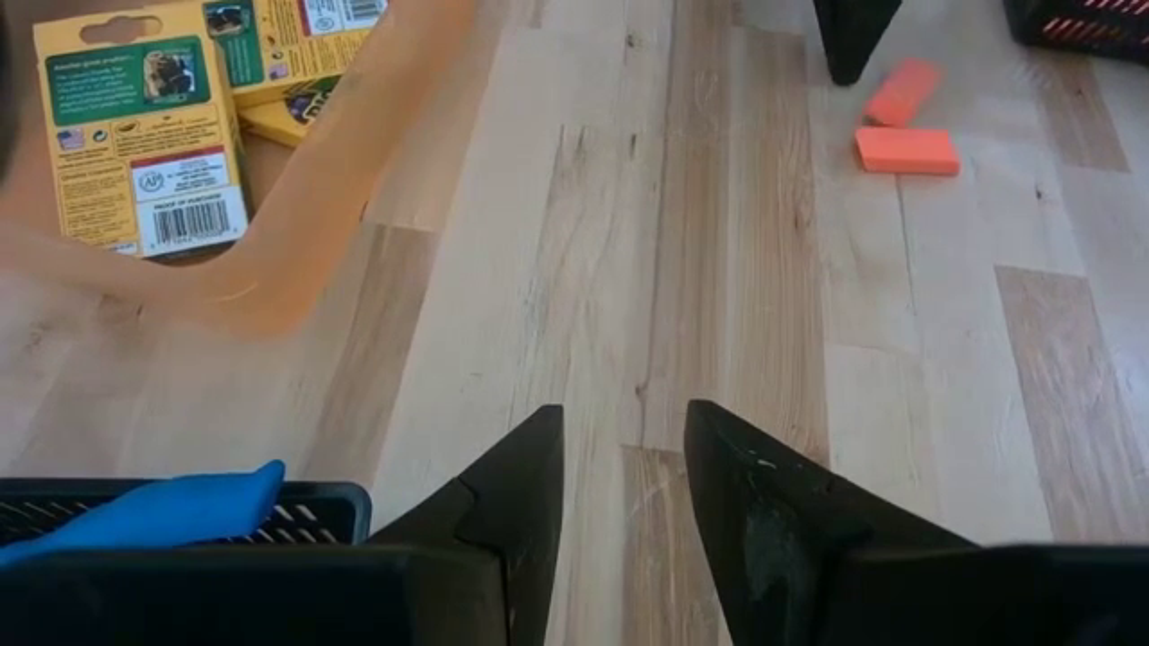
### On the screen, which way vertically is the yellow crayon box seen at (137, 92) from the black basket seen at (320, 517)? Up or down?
up

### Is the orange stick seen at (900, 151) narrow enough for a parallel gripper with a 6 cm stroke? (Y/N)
Y

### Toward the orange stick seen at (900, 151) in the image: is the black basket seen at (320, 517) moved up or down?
up

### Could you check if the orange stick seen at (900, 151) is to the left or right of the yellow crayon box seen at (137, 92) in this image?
right

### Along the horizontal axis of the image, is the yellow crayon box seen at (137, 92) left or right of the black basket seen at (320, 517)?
left

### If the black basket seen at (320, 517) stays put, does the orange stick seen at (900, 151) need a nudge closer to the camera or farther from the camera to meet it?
closer

